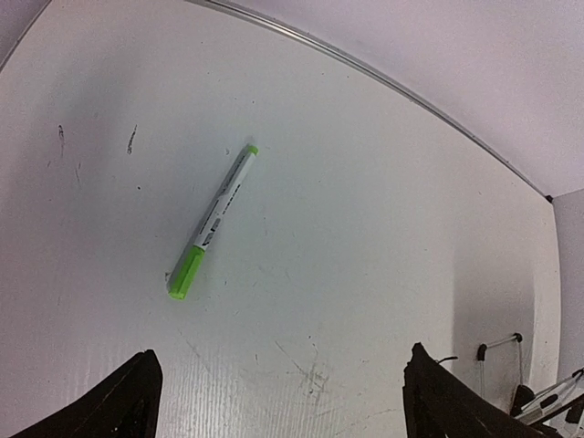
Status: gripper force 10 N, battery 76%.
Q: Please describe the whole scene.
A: A white marker with a green cap and green end lies on a pale, scuffed surface. Two dark gripper fingers show at the bottom edge, and a metal strip runs along the far edge of the surface. Some metal and black hardware is partly visible at the lower right.
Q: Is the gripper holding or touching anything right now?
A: No, it appears to be empty
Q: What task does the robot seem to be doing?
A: Possibly reaching to pick up a marker
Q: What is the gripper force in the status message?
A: 10 N
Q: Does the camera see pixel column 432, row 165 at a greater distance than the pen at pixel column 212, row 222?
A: Yes.
